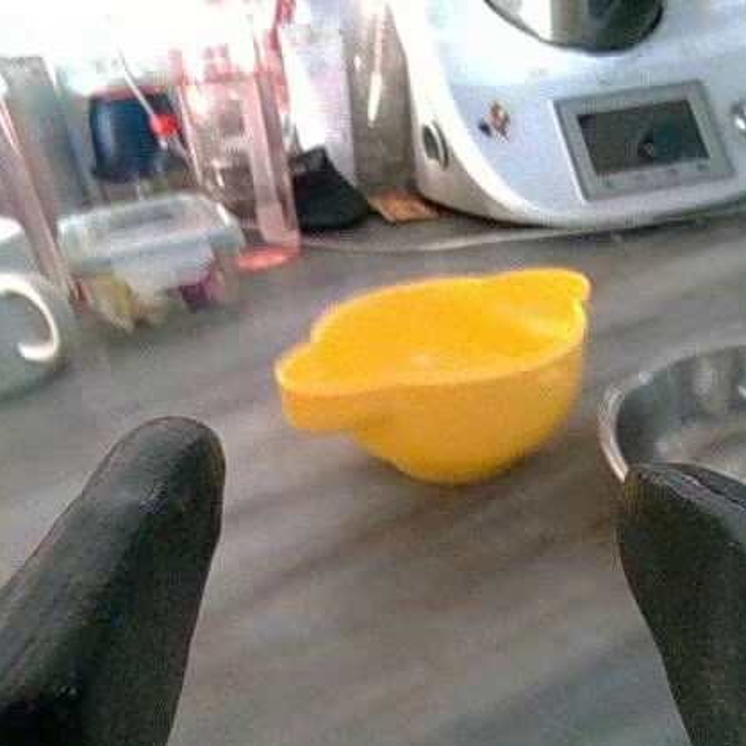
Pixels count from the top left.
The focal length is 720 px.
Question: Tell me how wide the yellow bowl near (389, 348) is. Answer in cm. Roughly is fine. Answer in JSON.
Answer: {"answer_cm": 11}

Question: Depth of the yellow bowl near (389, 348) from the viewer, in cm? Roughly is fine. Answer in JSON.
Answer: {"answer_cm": 31}

